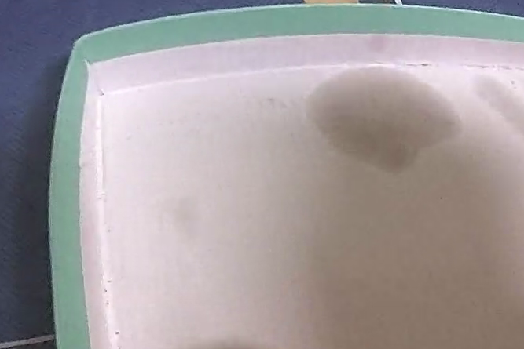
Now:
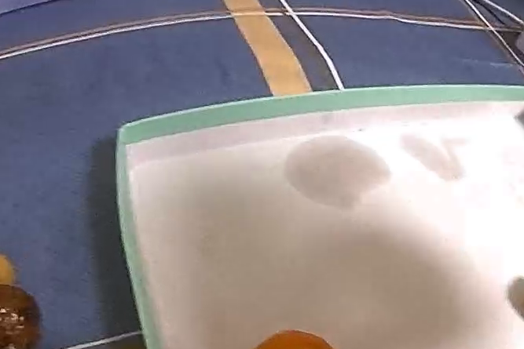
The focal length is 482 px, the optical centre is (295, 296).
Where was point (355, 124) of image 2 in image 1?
[416, 55]
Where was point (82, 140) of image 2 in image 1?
[42, 62]
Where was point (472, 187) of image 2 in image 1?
out of view
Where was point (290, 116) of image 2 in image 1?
[326, 35]
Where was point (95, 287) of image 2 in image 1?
[26, 261]
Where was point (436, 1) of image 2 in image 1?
out of view
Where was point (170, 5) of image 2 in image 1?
out of view
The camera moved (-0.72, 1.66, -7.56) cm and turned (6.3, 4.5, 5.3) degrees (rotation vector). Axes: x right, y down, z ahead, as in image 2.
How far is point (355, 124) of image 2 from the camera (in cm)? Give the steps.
Match in image 1: (416, 55)
Lens distortion: too large to triangulate
Depth ≈ 27.1 cm
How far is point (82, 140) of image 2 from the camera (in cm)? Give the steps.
Match in image 1: (42, 62)
Lens distortion: too large to triangulate
Depth ≈ 24.0 cm
